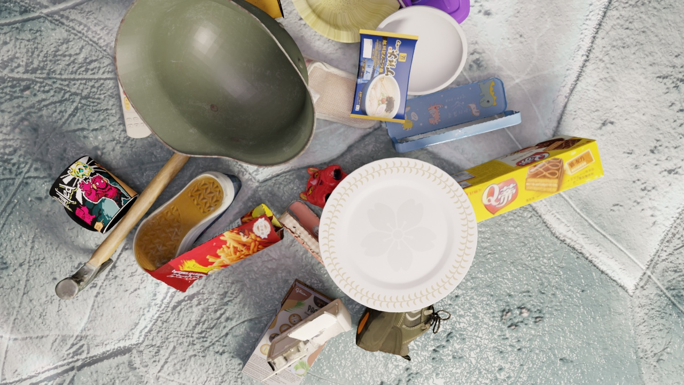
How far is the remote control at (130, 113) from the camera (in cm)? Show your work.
Edge pixels: (118, 82), (151, 133)
Real span across the line of sight ≈ 9.7 cm
Apparent span = √((151 - 118)² + (133 - 82)²) = 61 px
Focal length ≈ 490 px
Depth = focal length · real span / apparent span = 490 · 9.7 / 61 = 77.9 cm
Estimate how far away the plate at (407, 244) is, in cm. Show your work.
Edge pixels: (318, 235), (477, 235)
Real span across the line of sight ≈ 24.6 cm
Apparent span = 477 - 318 = 159 px
Depth = focal length · real span / apparent span = 490 · 24.6 / 159 = 75.8 cm
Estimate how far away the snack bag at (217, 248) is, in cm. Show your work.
Edge pixels: (164, 283), (276, 219)
Real span across the line of sight ≈ 20.8 cm
Apparent span = √((276 - 164)² + (283 - 219)²) = 129 px
Depth = focal length · real span / apparent span = 490 · 20.8 / 129 = 79.0 cm
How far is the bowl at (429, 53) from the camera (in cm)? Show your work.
Edge pixels: (405, 7), (444, 87)
Real span across the line of sight ≈ 13.9 cm
Apparent span = √((444 - 405)² + (87 - 7)²) = 89 px
Depth = focal length · real span / apparent span = 490 · 13.9 / 89 = 76.5 cm
